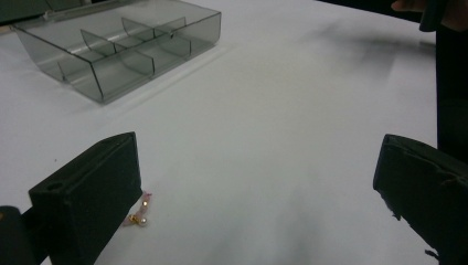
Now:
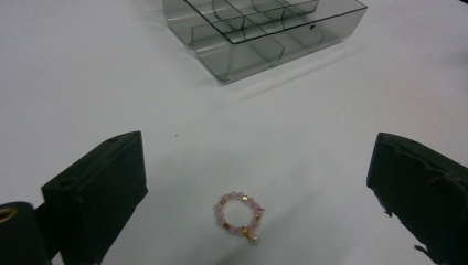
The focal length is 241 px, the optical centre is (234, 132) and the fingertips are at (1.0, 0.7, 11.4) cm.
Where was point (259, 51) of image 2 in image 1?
[135, 68]
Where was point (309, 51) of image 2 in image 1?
[185, 58]
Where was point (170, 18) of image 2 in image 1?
[39, 62]
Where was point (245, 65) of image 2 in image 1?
[123, 83]
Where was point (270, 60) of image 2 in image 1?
[148, 73]
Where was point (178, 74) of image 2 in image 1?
[55, 108]
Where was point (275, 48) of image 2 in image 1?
[147, 61]
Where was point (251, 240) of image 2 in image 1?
[139, 223]
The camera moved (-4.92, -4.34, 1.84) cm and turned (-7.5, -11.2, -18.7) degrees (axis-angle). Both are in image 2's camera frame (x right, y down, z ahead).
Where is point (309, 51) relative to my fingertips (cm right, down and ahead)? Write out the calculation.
Match in image 1: (185, 58)
Lens distortion: small
Without the rotation = (185, 58) rotated by (7.5, 11.2, 18.7) degrees = (263, 18)
Shift in x = 263 - 309 = -46 px
Pixels from centre = 263 - 234 = 29 px
Depth = (focal length * move right - pixels from centre * move ahead) / shift = (241 * (-4.92) - 29 * 1.84) / (-46) = (-1185.72 - 53.36) / (-46) = -1239.08 / (-46) = 26.9 cm
Right of the camera ~ 8.5 cm
Down from the camera ~ -9.2 cm
Offset = (right, down, depth) - fingertips = (8.5, -9.2, 26.9) - (1.0, 0.7, 11.4) = (7.5, -9.9, 15.5) cm
Between the fingers? no
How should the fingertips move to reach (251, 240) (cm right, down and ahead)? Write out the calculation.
Match in image 1: (139, 223)
Lens distortion: small
Without the rotation = (139, 223) rotated by (7.5, 11.2, 18.7) degrees = (175, 160)
Shift in y = 160 - 240 = -80 px
Pixels from centre = 160 - 132 = 28 px
Depth = (focal length * move down - pixels from centre * move ahead) / shift = (241 * (-4.34) - 28 * 1.84) / (-80) = (-1045.94 - 51.52) / (-80) = -1097.46 / (-80) = 13.7 cm
Right of the camera = (x - centre x) * depth / focal length = (251 - 234) * 13.7 / 241 = 1.0 cm
Down from the camera = (y - centre y) * depth / focal length = (240 - 132) * 13.7 / 241 = 6.1 cm
Offset = (right, down, depth) - fingertips = (1.0, 6.1, 13.7) - (1.0, 0.7, 11.4) = (0.0, 5.4, 2.3) cm
Between the fingers? no
